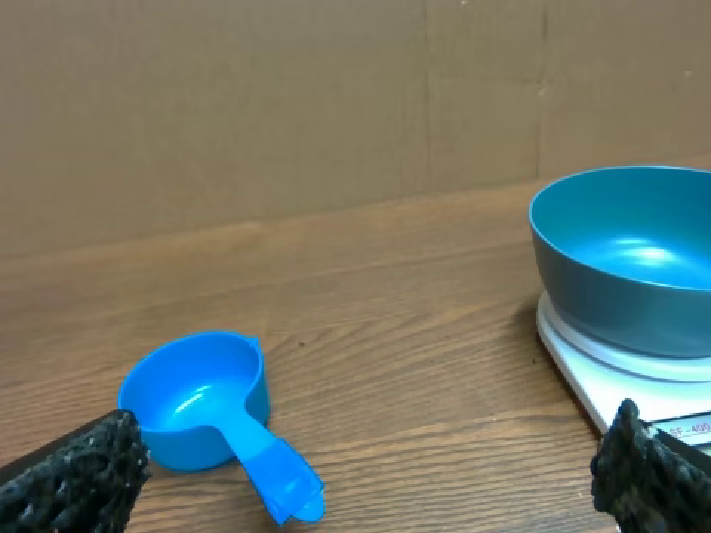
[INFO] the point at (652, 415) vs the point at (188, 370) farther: the point at (188, 370)
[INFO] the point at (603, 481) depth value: 96 mm
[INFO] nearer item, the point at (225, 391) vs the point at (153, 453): the point at (153, 453)
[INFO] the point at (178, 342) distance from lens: 331 mm
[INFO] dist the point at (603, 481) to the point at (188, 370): 294 mm
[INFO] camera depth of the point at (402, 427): 304 mm
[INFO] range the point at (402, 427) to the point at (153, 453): 148 mm
